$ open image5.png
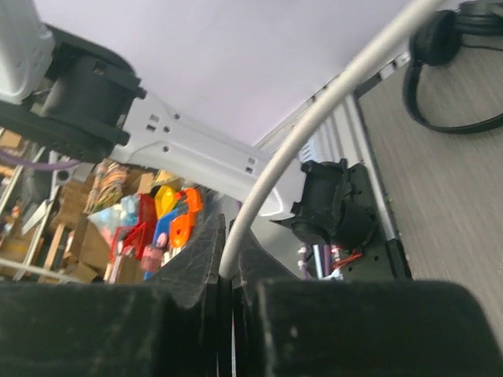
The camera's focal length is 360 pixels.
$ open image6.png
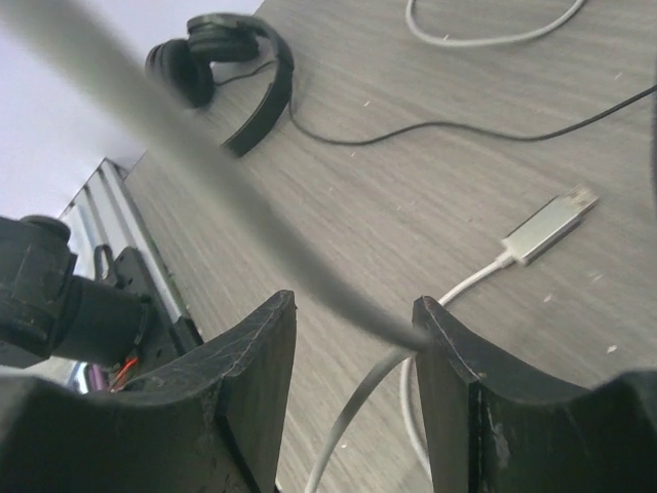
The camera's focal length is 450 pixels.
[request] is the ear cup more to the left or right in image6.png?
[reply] left
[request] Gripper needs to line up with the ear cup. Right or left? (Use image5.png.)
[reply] right
